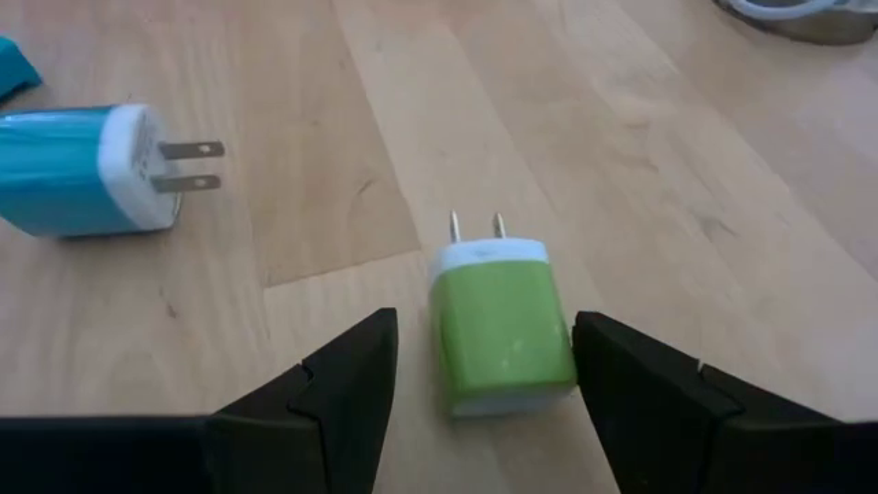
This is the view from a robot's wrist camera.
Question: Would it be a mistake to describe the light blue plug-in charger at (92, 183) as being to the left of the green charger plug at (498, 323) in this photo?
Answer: no

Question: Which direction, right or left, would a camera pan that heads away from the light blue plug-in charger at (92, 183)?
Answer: right

